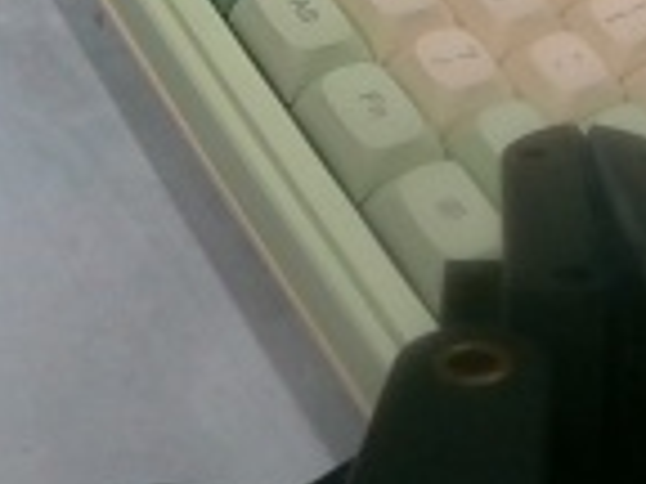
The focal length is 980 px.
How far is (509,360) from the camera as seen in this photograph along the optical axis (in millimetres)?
73

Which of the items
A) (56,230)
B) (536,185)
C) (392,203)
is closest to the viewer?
(536,185)

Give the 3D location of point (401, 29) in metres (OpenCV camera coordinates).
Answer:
(0.014, -0.038, 0.173)

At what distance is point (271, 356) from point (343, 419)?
0.054ft

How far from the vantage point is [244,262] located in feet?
0.587

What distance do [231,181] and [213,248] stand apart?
13 mm

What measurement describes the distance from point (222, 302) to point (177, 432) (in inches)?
0.94

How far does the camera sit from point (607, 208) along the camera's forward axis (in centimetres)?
9.2

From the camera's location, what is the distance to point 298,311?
6.73 inches

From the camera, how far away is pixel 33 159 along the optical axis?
7.34 inches

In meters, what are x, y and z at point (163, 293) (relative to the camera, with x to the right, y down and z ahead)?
(-0.026, 0.009, 0.175)

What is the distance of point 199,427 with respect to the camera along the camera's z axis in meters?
0.163

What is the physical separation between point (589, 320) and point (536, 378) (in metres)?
0.011

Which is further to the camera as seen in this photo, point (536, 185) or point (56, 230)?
point (56, 230)

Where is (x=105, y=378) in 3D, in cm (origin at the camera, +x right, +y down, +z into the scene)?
(-3.3, 2.2, 16.6)

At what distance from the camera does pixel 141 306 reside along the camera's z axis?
17.3 cm

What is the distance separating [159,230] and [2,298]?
0.089ft

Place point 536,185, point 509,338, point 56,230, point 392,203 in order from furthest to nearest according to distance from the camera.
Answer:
point 56,230 > point 392,203 > point 536,185 > point 509,338

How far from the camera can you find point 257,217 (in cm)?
17.2

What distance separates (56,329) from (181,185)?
3.4 cm

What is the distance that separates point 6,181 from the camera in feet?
0.603
